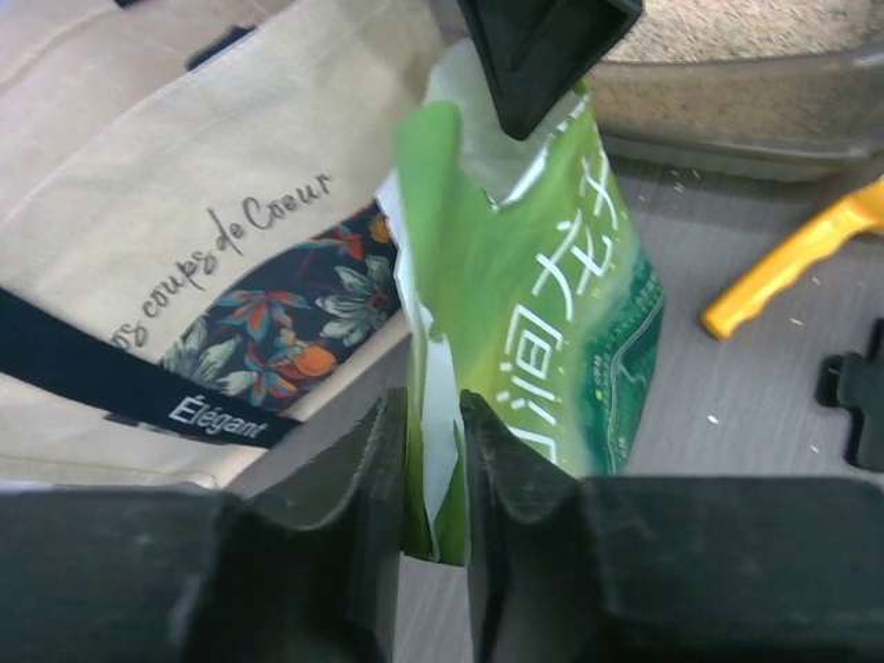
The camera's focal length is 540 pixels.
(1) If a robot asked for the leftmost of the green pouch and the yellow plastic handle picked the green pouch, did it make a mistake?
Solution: no
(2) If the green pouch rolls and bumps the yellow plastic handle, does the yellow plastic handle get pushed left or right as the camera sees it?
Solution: right
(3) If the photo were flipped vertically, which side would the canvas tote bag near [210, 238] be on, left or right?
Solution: left
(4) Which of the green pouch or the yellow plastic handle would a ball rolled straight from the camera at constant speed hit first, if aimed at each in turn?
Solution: the green pouch
